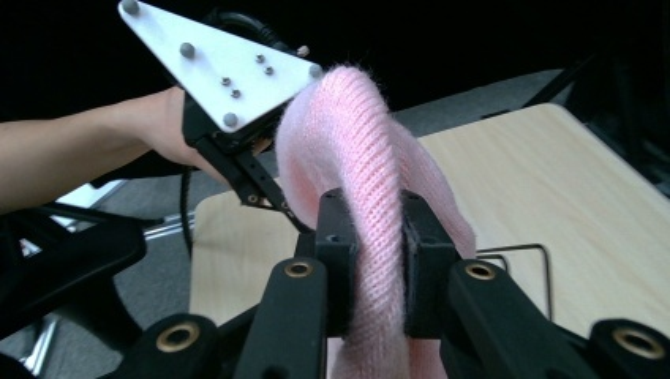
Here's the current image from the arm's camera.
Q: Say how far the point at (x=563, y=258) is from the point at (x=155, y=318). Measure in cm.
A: About 118 centimetres
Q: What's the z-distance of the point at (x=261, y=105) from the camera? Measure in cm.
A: About 18 centimetres
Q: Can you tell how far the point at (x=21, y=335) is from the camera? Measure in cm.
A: About 117 centimetres
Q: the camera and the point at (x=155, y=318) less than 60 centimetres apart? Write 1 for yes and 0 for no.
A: 0
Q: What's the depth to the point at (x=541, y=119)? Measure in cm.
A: About 53 centimetres
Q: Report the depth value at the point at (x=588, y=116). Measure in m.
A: About 1.34 metres
